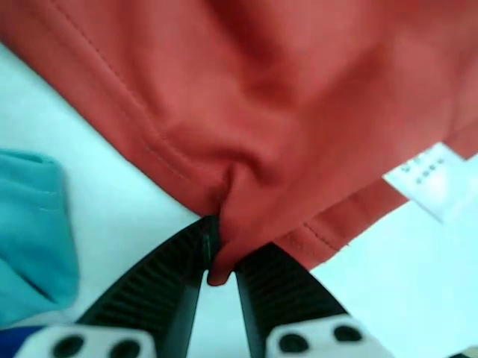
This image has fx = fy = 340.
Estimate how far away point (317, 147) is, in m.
0.116
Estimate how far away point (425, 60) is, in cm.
10.8
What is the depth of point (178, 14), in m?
0.102
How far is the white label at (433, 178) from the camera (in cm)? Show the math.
True size ≈ 2.5 cm
Opposite edges: (413, 158), (462, 208)
Apparent size = √((462 - 413)² + (208 - 158)²) = 70 px
Distance from the camera = focal length · true size / apparent size = 340 · 2.5 / 70 = 12.1 cm
